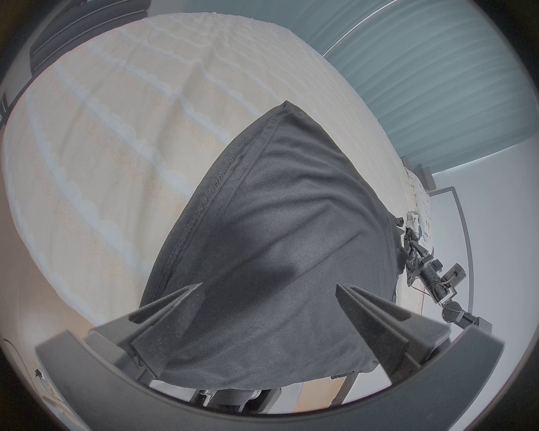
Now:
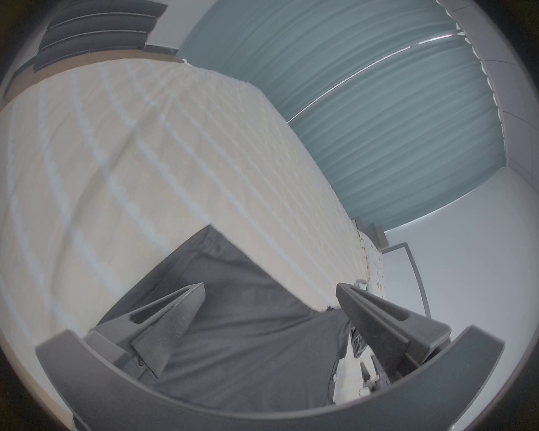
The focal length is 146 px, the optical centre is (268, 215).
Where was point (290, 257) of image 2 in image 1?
[357, 161]
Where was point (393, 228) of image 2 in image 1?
[440, 171]
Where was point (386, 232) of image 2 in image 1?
[433, 175]
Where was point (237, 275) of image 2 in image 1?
[326, 154]
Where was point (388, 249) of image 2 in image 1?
[436, 192]
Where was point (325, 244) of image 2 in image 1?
[381, 165]
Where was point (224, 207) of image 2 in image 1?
[302, 106]
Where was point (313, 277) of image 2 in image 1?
[376, 187]
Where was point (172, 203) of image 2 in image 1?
[264, 96]
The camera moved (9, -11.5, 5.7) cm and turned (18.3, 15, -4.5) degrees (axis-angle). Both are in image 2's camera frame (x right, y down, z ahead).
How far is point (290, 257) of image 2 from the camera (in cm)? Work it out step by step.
Same point in image 1: (357, 161)
Lens distortion: too large to triangulate
Estimated depth ≈ 35.8 cm
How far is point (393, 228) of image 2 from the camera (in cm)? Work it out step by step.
Same point in image 1: (440, 171)
Lens distortion: too large to triangulate
Estimated depth ≈ 151.5 cm
